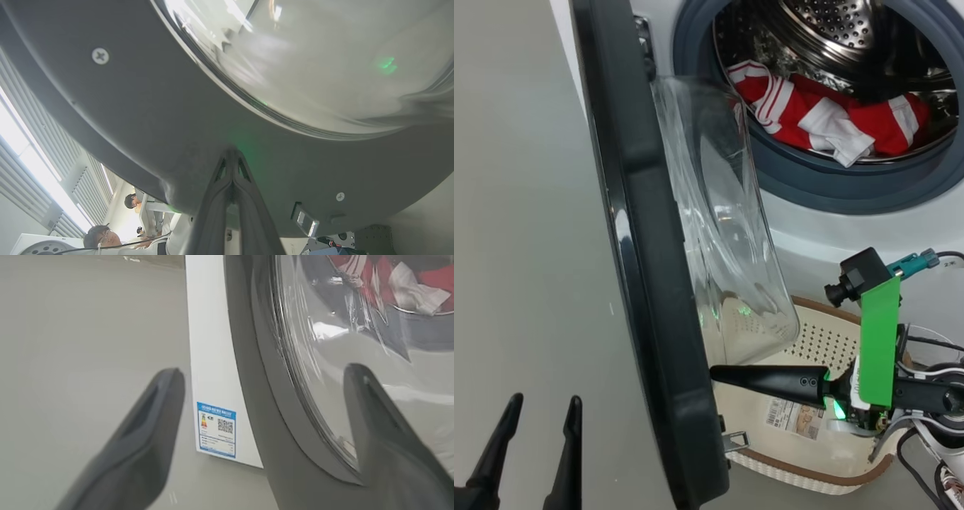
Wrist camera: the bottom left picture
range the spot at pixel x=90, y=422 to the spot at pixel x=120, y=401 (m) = 0.066
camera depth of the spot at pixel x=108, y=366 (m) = 0.935
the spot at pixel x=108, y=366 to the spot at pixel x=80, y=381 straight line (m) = 0.065
